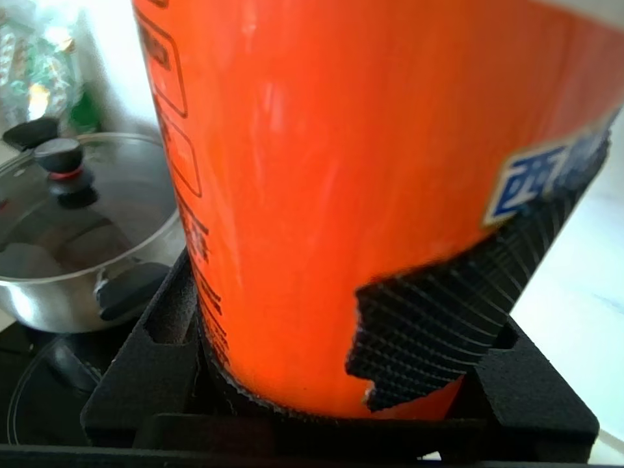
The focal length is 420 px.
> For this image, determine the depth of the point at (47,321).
0.383 m
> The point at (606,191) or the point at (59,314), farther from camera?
The point at (59,314)
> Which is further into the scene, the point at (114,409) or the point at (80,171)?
The point at (80,171)
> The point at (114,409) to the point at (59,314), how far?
0.381 m
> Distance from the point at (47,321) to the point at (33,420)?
0.096 m
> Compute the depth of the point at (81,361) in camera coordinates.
0.425 m
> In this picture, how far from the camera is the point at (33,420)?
0.379 m
